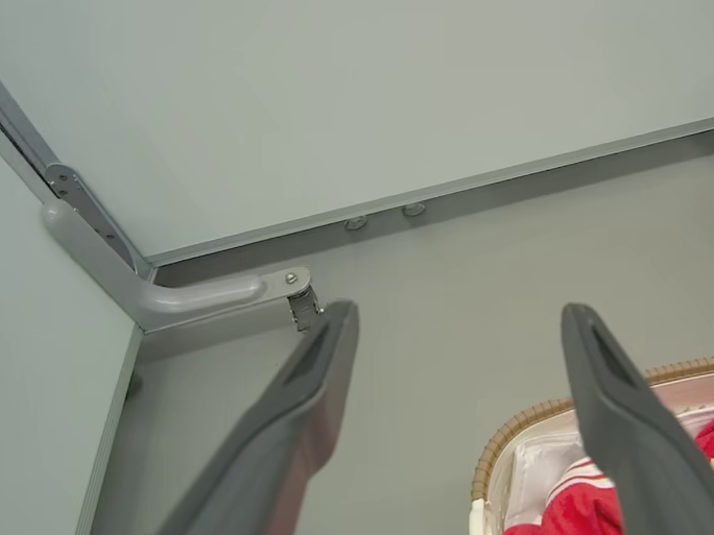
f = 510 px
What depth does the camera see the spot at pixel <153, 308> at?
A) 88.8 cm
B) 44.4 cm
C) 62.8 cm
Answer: C
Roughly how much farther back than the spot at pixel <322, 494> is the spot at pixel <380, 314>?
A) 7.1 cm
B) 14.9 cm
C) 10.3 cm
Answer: B
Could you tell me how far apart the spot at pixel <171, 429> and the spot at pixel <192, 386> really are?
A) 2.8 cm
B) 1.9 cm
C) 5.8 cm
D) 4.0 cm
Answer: C
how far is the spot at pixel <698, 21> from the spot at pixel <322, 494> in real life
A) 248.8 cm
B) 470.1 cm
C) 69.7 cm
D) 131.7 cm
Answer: C
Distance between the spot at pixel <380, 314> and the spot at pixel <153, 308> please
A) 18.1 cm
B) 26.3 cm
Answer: B
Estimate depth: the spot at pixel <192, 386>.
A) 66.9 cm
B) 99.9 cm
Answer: A
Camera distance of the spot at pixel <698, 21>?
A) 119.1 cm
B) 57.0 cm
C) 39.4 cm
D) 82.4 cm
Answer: B
